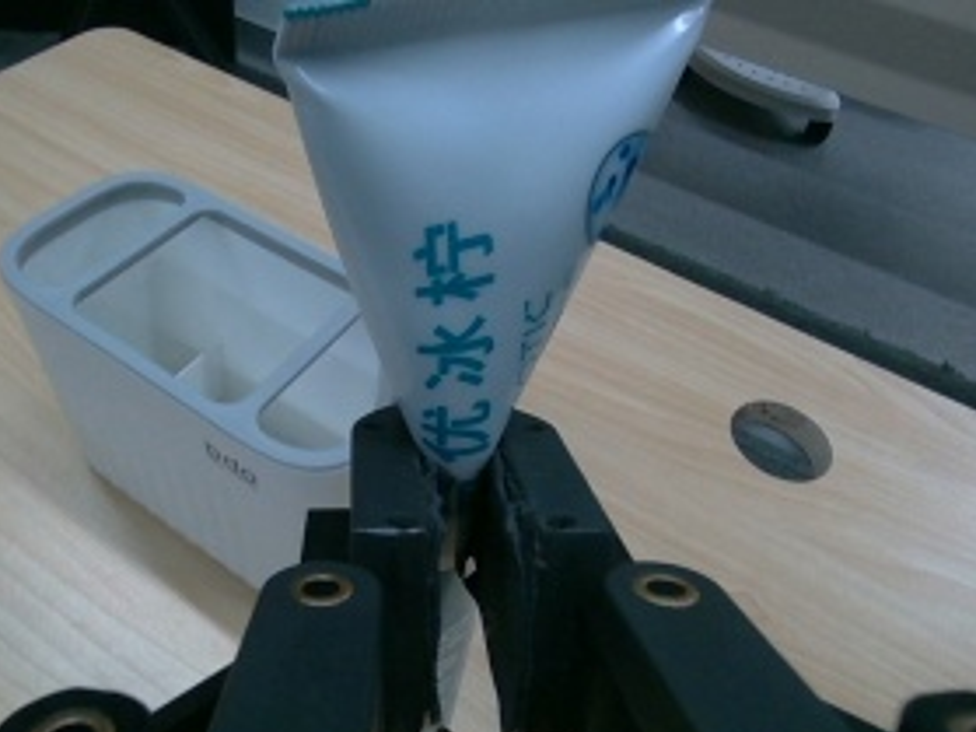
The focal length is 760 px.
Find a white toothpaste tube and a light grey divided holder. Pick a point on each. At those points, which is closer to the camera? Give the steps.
White toothpaste tube: at (481, 103), depth: about 6.2 cm
Light grey divided holder: at (187, 313), depth: about 30.7 cm
Compare the depths: 6.2 < 30.7
Answer: white toothpaste tube
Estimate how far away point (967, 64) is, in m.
1.06
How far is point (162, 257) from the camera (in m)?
0.27
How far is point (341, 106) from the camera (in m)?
0.06
